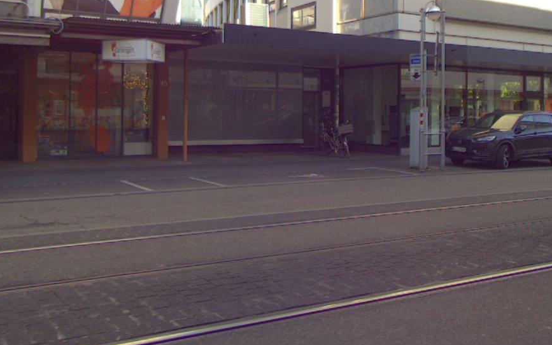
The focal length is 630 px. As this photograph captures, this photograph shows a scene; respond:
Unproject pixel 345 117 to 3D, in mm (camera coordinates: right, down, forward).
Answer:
(2816, -2158, 25601)

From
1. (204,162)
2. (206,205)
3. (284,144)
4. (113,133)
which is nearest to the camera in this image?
(206,205)

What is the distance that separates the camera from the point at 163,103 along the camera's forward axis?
62.8 feet

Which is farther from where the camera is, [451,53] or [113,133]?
[451,53]

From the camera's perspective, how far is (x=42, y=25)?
13.8m

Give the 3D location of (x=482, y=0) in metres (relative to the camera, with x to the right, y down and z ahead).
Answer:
(7.94, -6.33, 23.91)

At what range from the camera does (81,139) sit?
68.2 feet

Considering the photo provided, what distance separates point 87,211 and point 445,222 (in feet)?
16.9

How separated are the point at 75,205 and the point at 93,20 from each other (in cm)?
622

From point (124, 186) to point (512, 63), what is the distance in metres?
18.5

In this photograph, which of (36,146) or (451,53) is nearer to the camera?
(36,146)

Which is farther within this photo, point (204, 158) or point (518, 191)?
point (204, 158)

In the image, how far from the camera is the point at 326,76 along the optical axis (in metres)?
24.9

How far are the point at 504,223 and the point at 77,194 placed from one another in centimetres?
737

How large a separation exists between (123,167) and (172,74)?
5057mm

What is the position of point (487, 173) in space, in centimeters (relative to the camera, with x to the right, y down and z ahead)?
(509, 1, 1548)

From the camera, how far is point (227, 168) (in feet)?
51.9

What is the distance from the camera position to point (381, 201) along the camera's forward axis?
9793mm

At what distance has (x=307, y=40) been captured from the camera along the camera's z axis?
17.6 meters

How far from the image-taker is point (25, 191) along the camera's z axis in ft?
38.4

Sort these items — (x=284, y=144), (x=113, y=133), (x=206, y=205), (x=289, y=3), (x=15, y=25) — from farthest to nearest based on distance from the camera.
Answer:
(x=289, y=3)
(x=284, y=144)
(x=113, y=133)
(x=15, y=25)
(x=206, y=205)

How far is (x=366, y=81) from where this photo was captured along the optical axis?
23903 millimetres

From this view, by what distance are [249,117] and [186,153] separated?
3277 millimetres
